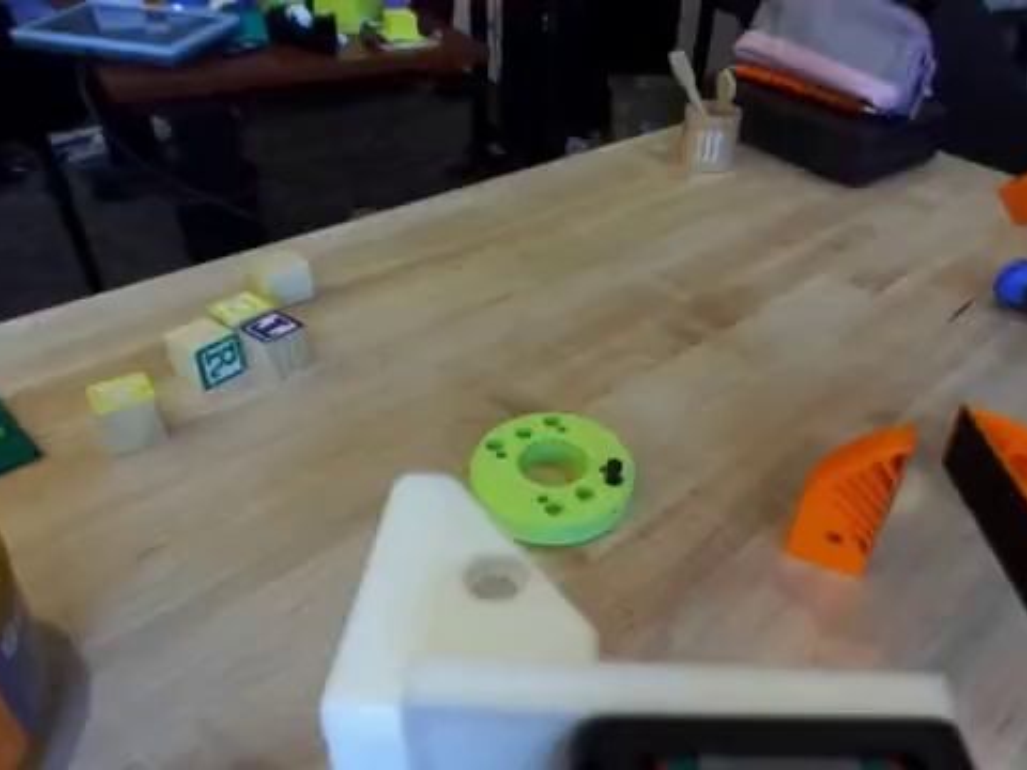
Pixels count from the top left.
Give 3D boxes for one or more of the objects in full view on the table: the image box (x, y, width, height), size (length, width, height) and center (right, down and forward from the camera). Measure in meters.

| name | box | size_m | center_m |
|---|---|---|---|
| orange plastic wedge | [787, 428, 129, 147] | [0.039, 0.016, 0.082] | [0.159, 0.058, 0.362] |
| lime green disc | [469, 413, 166, 132] | [0.084, 0.080, 0.022] | [0.021, 0.054, 0.414] |

